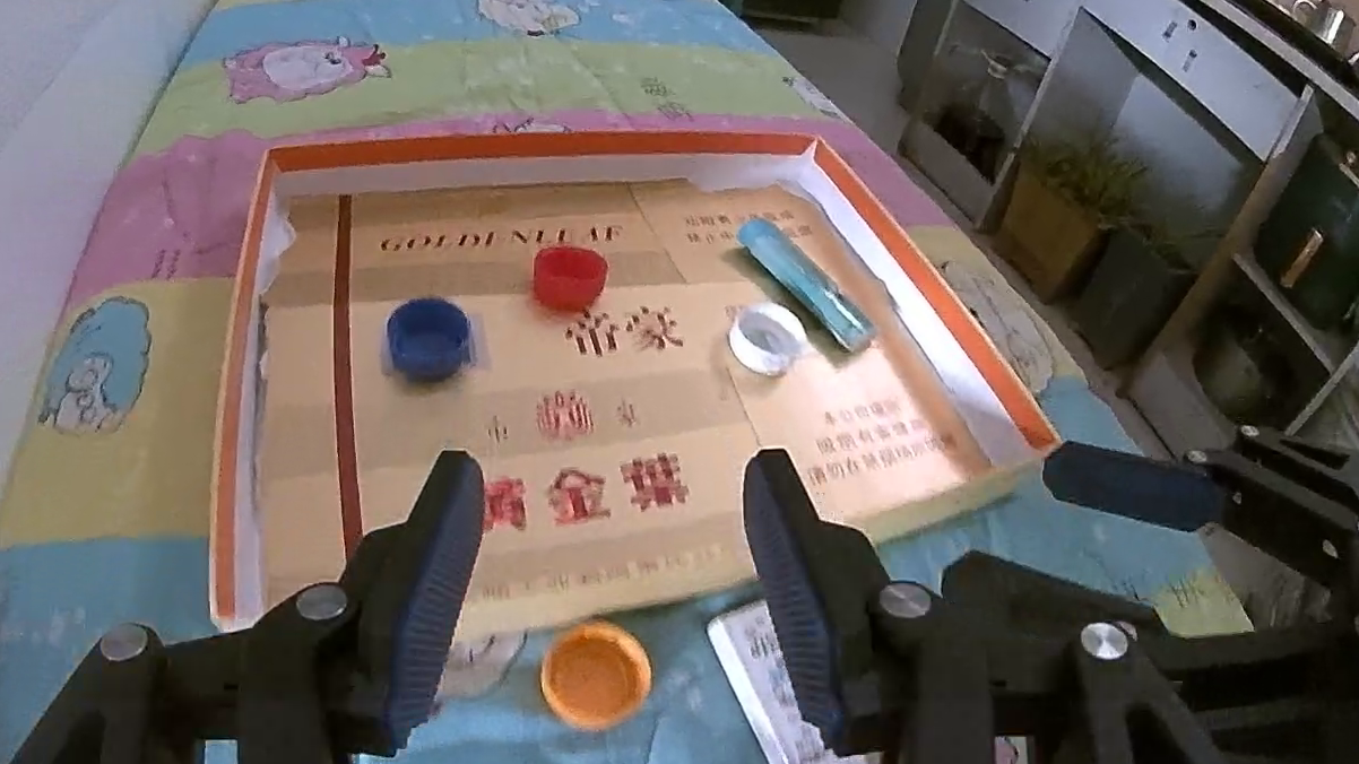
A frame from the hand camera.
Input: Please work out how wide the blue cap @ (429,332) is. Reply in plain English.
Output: That'd be about 1.2 in.
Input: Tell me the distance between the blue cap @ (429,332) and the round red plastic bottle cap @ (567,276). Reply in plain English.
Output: Looks like 2.7 in.
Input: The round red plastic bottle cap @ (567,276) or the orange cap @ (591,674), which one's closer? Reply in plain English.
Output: The orange cap is closest.
